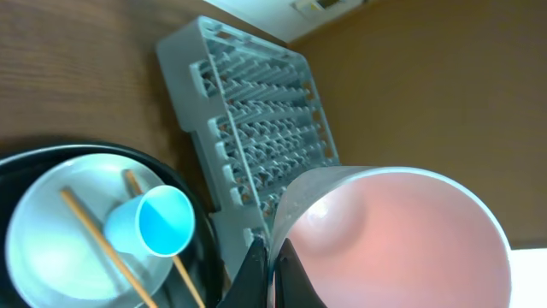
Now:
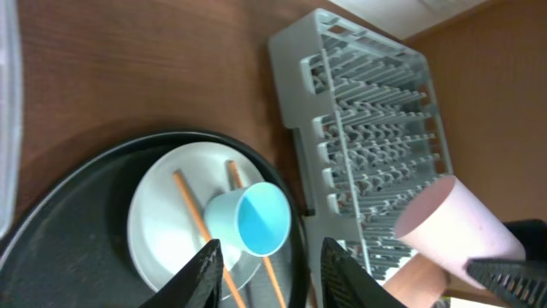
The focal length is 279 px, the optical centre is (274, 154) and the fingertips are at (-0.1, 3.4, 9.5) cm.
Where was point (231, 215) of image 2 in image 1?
[131, 223]
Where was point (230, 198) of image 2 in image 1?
[130, 206]
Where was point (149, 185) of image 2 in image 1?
[30, 207]
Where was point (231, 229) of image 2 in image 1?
[133, 236]
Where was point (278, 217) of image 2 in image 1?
[181, 216]
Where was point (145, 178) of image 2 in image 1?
[24, 200]
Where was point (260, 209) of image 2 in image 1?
[162, 211]
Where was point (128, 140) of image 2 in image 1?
out of view
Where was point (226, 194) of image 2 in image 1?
[125, 204]
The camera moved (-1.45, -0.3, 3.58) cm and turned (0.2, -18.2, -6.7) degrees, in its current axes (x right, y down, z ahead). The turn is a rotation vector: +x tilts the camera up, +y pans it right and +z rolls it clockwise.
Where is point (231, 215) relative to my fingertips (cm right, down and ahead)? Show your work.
Same point in image 1: (131, 223)
Lens distortion: small
Corrected for the turn = (131, 223) rotated by (-0.2, 18.2, 6.7) degrees = (224, 206)
Disparity in y = 206 - 215 = -9 px, too small to triangulate
Depth: about 28.4 cm
Right of the camera = (x - centre x) * depth / focal length = (231 - 274) * 28.4 / 279 = -4.4 cm
Down from the camera = (y - centre y) * depth / focal length = (215 - 154) * 28.4 / 279 = 6.2 cm
Offset = (right, down, depth) - fingertips = (-4.4, 6.2, 28.4) - (-0.1, 3.4, 9.5) = (-4.3, 2.8, 18.9) cm
Would closing now pinch that exact spot? no
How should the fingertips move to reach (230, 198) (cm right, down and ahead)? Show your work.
Same point in image 1: (130, 206)
Lens distortion: small
Corrected for the turn = (130, 206) rotated by (-0.2, 18.2, 6.7) degrees = (225, 191)
Disparity in y = 191 - 198 = -7 px, too small to triangulate
Depth: about 30.4 cm
Right of the camera = (x - centre x) * depth / focal length = (230 - 274) * 30.4 / 279 = -4.8 cm
Down from the camera = (y - centre y) * depth / focal length = (198 - 154) * 30.4 / 279 = 4.8 cm
Offset = (right, down, depth) - fingertips = (-4.8, 4.8, 30.4) - (-0.1, 3.4, 9.5) = (-4.7, 1.4, 20.9) cm
Would closing now pinch that exact spot? no
